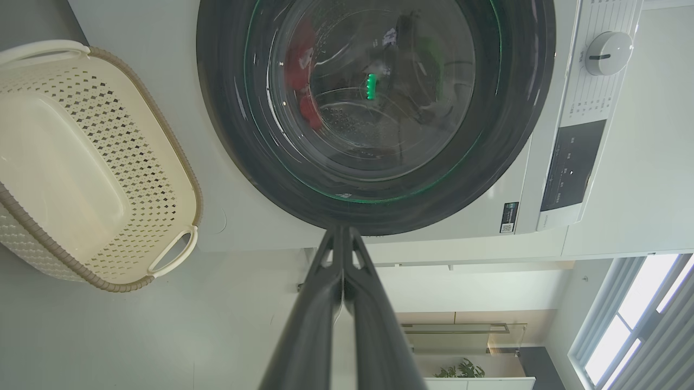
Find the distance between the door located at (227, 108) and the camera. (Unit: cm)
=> 38.7 cm.
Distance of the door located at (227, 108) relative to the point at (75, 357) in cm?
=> 42.6 cm.
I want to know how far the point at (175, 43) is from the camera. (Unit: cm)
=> 37.2 cm.
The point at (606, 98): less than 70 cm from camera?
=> Yes.
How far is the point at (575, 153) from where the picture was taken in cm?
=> 39.4 cm.
